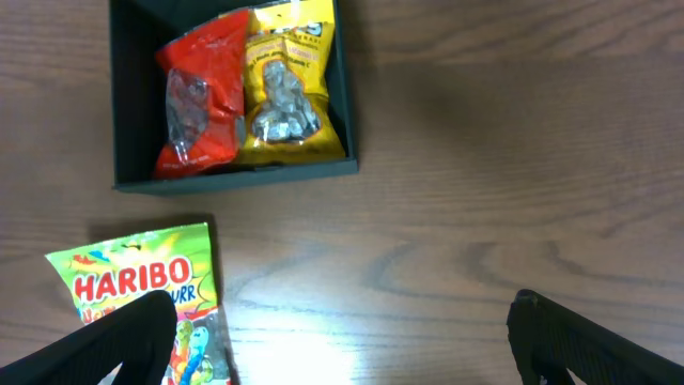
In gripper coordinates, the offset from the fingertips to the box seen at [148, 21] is 19.1 cm left, 8.2 cm up and 30.6 cm forward.
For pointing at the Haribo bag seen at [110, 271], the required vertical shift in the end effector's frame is down.
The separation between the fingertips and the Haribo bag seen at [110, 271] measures 30.9 cm.
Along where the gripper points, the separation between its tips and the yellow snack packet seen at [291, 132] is 23.0 cm.
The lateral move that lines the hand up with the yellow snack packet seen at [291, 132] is 4.4 cm left.
